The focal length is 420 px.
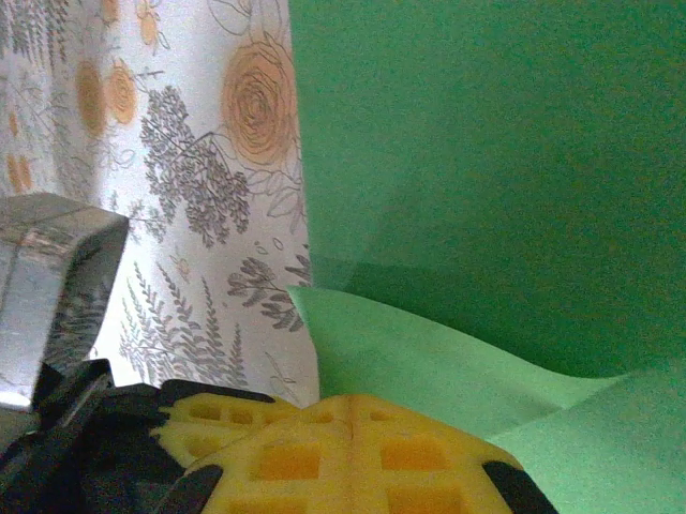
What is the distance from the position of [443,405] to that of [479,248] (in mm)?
44

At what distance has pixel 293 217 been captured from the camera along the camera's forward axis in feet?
0.454

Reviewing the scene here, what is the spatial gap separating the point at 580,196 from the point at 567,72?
2.4 cm

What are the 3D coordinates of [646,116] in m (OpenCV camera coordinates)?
(0.052, -0.024, 0.072)

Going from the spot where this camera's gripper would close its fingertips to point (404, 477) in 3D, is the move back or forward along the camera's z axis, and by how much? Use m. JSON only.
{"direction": "back", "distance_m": 0.034}

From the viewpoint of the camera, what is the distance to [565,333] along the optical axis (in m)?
0.088

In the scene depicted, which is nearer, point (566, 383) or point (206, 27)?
point (566, 383)

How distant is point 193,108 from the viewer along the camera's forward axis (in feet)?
0.535

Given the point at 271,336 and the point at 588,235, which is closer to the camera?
the point at 588,235

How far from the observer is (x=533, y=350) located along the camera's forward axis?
0.305 feet

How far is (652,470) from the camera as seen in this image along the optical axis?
83 millimetres

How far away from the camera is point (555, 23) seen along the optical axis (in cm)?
7.8

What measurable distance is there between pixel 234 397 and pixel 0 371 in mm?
69

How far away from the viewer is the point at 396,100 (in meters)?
0.104

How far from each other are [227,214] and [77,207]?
0.058 m

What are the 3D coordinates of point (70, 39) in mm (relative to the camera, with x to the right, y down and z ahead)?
(-153, -121, 229)

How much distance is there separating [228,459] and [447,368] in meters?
0.060

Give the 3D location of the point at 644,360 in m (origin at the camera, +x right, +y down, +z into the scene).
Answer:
(0.058, 0.020, 0.080)

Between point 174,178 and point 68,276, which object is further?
point 174,178

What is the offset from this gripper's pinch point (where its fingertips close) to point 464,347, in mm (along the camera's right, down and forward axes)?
(27, -14, 8)

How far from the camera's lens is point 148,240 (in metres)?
0.215

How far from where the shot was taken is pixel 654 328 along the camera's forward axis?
3.06 inches

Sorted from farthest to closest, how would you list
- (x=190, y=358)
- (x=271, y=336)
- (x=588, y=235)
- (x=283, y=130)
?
(x=190, y=358) → (x=271, y=336) → (x=283, y=130) → (x=588, y=235)

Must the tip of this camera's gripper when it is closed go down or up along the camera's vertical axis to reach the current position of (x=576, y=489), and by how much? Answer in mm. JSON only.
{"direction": "down", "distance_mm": 17}

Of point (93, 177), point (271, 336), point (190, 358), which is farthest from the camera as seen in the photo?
point (93, 177)

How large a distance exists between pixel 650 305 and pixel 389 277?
0.060 metres

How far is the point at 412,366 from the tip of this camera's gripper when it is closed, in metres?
0.027
